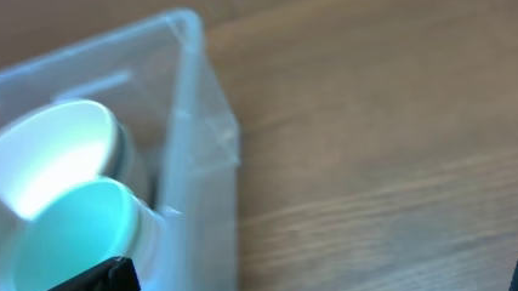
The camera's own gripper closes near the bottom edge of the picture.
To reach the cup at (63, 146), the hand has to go left.
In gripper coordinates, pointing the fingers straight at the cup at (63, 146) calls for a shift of 26.9 cm left and 10.8 cm down.
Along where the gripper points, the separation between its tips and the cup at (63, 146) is 29.5 cm.
